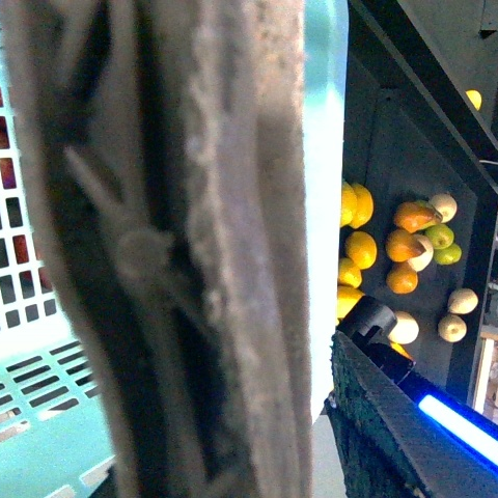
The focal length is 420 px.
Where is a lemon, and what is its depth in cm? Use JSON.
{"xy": [359, 246], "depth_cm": 85.0}
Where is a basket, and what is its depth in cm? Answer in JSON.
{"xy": [11, 419], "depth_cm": 24.0}
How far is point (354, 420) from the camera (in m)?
0.083
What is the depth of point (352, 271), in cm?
84.4
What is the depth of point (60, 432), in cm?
22.8
